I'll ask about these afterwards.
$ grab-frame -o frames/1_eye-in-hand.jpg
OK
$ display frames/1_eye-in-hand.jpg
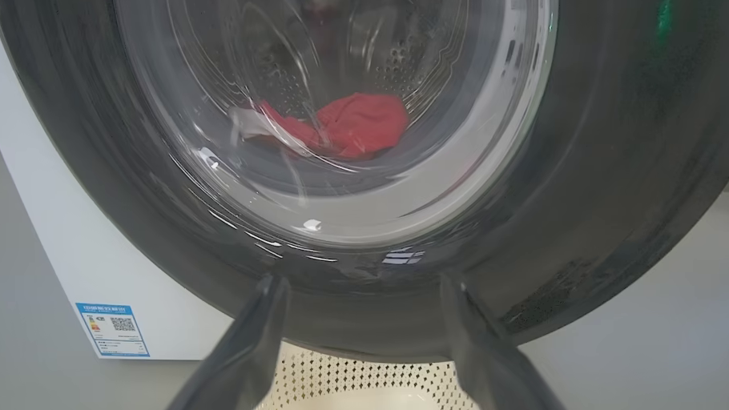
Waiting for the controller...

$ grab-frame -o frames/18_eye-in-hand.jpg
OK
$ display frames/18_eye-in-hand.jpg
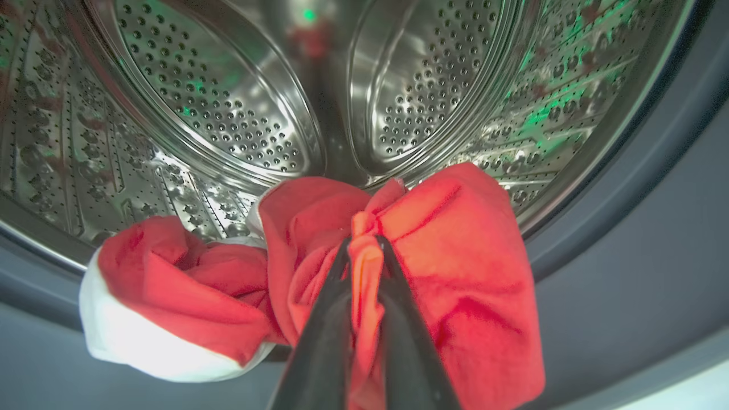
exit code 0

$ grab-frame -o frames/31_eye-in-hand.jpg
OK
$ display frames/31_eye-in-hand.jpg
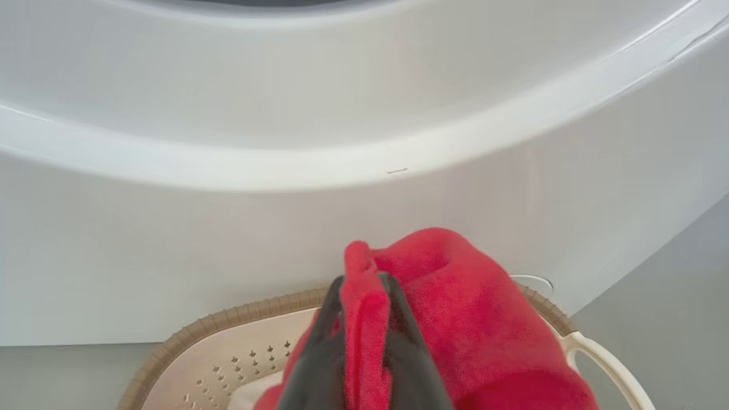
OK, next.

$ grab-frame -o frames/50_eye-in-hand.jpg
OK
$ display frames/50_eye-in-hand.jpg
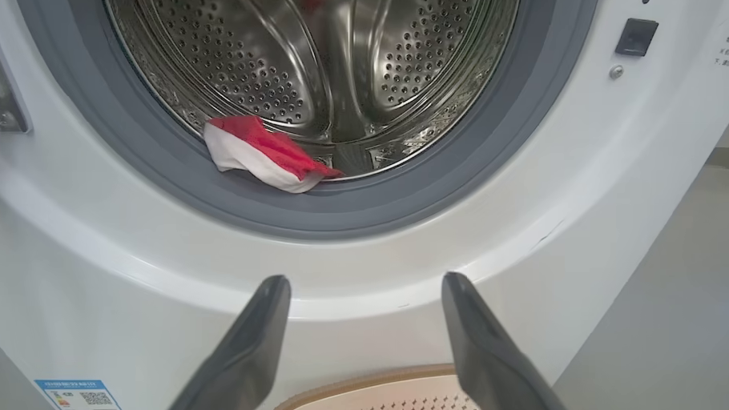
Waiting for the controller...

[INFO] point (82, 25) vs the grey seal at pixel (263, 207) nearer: Point (82, 25).
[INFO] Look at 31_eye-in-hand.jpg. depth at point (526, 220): 27 cm.
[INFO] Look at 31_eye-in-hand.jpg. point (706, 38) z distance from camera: 18 cm.
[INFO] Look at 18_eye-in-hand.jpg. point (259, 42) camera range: 32 cm.
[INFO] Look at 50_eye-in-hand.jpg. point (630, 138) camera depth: 29 cm.
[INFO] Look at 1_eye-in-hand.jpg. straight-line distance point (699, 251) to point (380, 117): 109 cm.
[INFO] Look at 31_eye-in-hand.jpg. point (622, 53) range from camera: 18 cm.
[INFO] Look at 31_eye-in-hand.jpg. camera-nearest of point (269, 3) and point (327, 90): Point (269, 3).
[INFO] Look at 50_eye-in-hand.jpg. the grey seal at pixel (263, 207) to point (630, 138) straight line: 28 cm.
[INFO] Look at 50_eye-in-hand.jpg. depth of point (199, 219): 31 cm.
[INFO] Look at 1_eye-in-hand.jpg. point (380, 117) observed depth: 45 cm.
